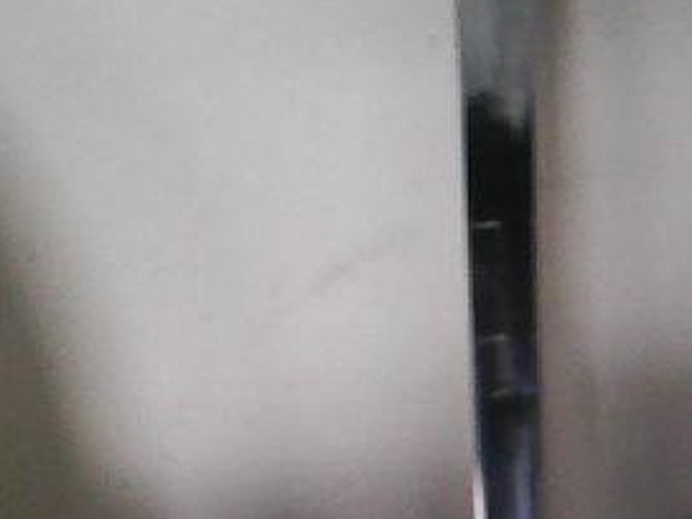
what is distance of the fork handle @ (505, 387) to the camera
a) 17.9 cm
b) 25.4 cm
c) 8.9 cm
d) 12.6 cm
d) 12.6 cm

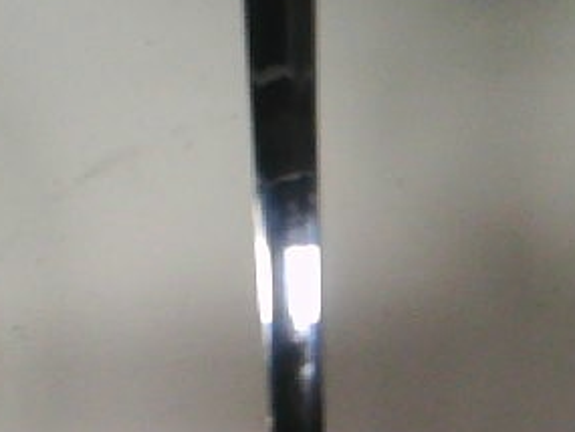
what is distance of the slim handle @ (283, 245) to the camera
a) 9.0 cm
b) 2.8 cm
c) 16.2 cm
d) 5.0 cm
a) 9.0 cm

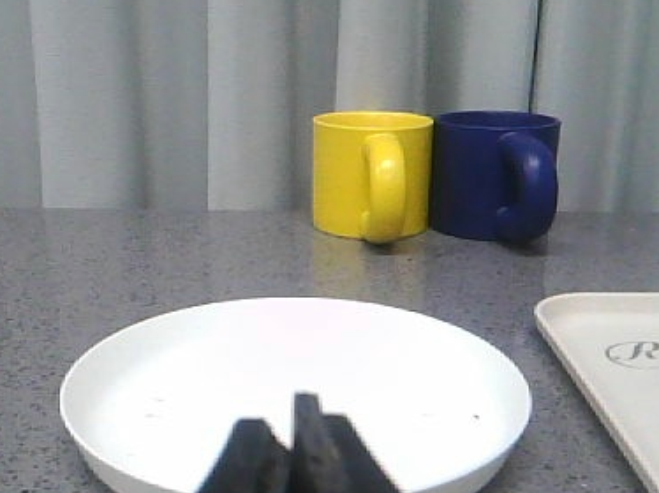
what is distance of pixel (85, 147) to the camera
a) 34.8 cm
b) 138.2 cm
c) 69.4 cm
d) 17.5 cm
c) 69.4 cm

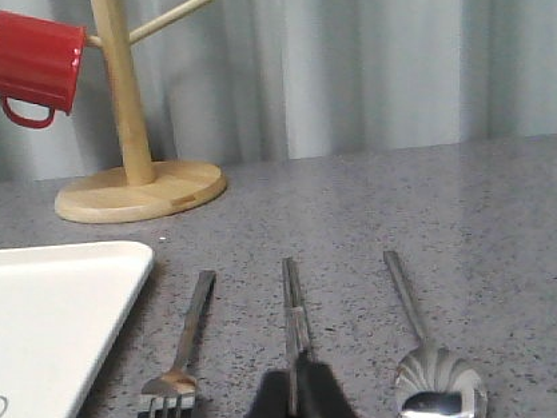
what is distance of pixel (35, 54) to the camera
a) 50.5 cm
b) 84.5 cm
a) 50.5 cm

